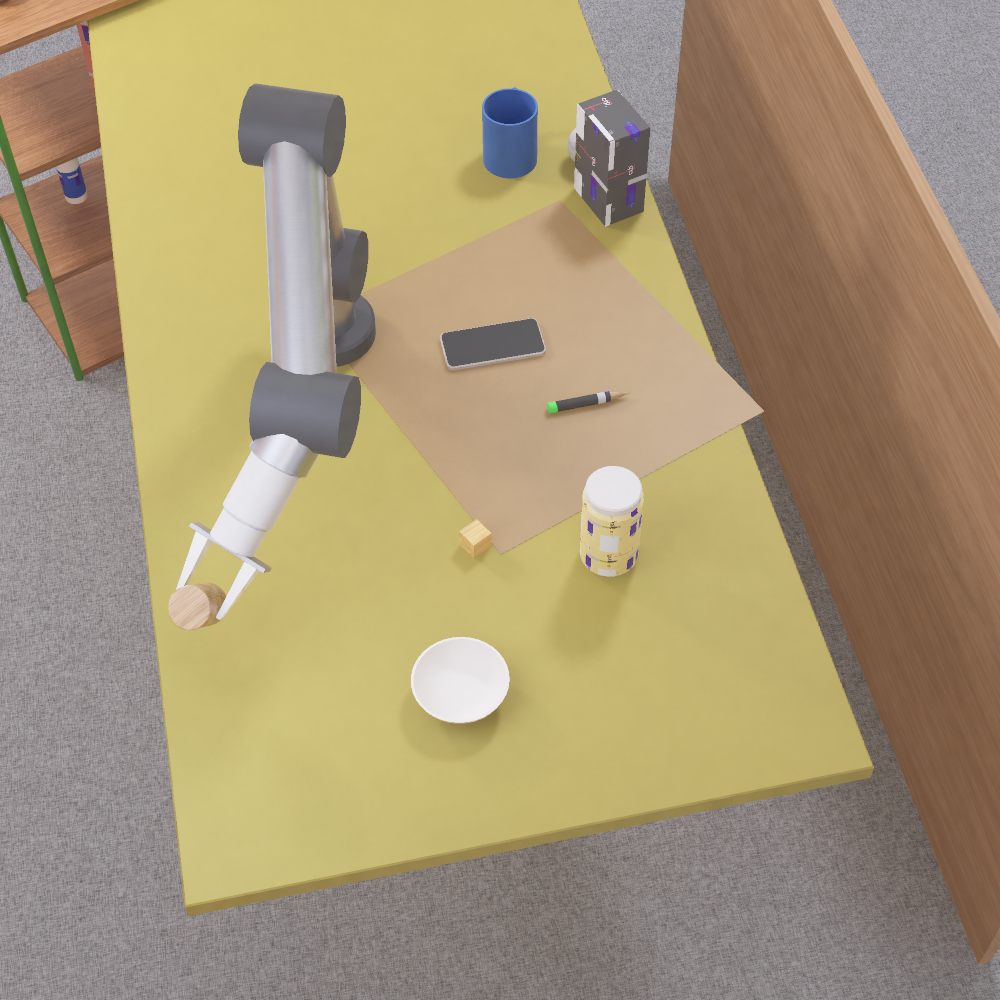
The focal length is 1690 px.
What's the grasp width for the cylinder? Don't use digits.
Six centimetres
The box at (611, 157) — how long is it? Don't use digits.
Twenty centimetres
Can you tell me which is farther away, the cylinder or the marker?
The marker
